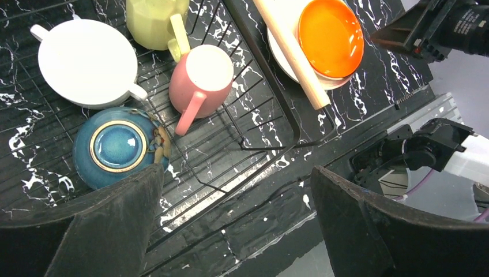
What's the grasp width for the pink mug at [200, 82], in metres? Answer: About 0.077 m, judging by the image.
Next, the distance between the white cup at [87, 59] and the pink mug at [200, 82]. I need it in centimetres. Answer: It comes to 14.2 cm.
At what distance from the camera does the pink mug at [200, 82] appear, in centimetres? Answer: Its depth is about 28.8 cm.
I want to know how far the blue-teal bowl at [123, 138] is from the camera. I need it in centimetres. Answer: Roughly 28.7 cm.
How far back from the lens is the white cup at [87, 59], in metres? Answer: Roughly 0.297 m.
